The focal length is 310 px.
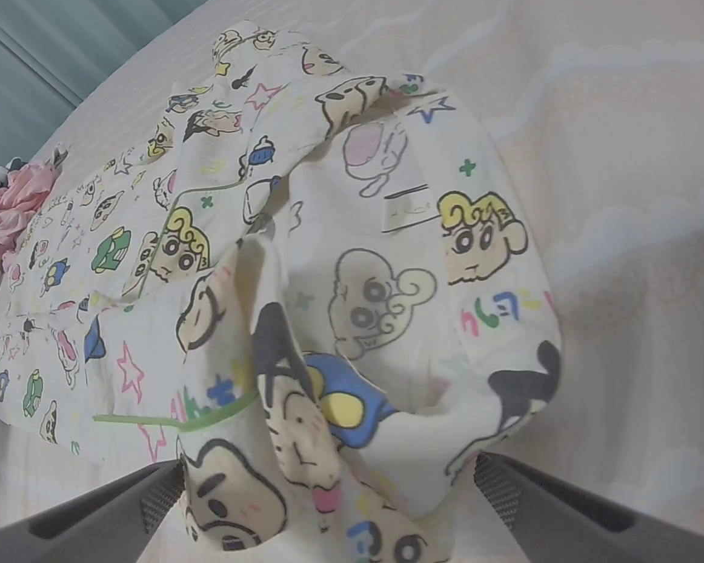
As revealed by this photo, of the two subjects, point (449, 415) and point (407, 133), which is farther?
point (407, 133)

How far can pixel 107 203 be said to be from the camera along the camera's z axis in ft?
0.89

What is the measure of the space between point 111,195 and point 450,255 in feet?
1.13

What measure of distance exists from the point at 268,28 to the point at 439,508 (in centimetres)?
48.3

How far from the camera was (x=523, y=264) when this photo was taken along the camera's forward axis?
9.4 centimetres

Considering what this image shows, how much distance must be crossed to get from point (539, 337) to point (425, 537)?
2.61 inches

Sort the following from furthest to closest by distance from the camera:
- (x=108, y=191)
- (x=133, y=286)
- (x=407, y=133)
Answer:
(x=108, y=191)
(x=133, y=286)
(x=407, y=133)

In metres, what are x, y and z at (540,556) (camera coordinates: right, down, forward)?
(0.047, 0.064, 0.053)

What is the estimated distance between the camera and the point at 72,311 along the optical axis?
21.0cm

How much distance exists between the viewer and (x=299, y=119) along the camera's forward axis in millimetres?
157

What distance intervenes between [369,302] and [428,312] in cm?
2.4

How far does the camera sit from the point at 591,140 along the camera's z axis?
0.10 metres

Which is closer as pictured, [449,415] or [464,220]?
[449,415]

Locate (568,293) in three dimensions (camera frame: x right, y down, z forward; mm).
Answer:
(67, 3, 87)

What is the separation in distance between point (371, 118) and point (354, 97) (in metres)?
0.01

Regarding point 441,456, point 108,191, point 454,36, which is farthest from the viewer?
point 108,191

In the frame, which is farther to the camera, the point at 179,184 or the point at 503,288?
the point at 179,184

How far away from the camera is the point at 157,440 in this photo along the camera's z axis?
109 millimetres

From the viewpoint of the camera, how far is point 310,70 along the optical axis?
0.619 ft

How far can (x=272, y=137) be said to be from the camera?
6.43 inches

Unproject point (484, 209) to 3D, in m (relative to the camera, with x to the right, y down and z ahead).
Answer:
(0.048, -0.026, 0.109)

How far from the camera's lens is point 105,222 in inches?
10.00

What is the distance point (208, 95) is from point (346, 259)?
25.5cm
